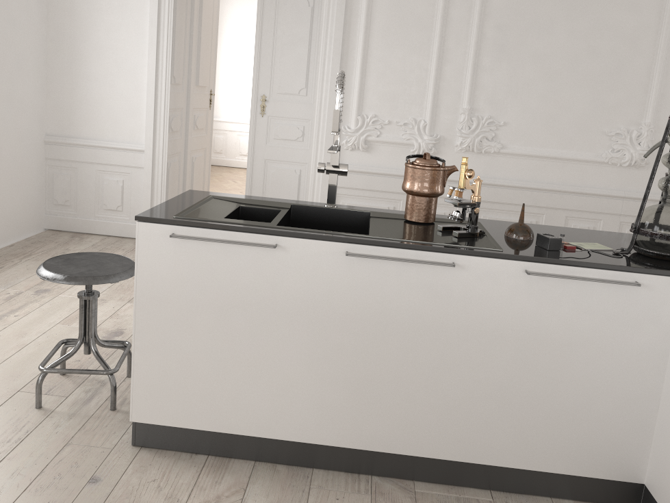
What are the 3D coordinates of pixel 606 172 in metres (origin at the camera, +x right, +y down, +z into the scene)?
(2.17, -0.63, 4.82)

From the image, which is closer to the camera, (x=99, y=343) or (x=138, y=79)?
(x=99, y=343)

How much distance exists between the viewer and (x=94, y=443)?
2336 millimetres

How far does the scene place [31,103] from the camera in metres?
4.76

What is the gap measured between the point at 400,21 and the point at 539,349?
3303mm

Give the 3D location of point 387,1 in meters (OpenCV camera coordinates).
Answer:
(0.41, -1.96, 4.61)

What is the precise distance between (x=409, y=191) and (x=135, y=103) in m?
3.33

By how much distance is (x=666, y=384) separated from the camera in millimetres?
2116

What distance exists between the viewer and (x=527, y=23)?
458 cm

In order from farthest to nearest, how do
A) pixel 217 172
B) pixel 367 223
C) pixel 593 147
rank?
1. pixel 217 172
2. pixel 593 147
3. pixel 367 223

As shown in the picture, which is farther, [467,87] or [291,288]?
[467,87]

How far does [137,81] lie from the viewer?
4.89m

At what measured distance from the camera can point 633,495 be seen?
225cm

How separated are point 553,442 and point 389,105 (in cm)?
320

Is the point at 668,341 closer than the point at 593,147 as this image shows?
Yes

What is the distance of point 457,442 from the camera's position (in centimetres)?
224

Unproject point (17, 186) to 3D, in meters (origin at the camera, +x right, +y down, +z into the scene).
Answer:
(-2.51, -0.51, 4.75)

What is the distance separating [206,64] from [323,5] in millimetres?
1556

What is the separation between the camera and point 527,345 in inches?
84.1

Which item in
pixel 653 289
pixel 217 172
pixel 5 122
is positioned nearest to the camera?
pixel 653 289

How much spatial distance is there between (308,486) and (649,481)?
1.20 m

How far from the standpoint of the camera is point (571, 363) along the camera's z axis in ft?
7.02

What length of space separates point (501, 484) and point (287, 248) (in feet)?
3.82
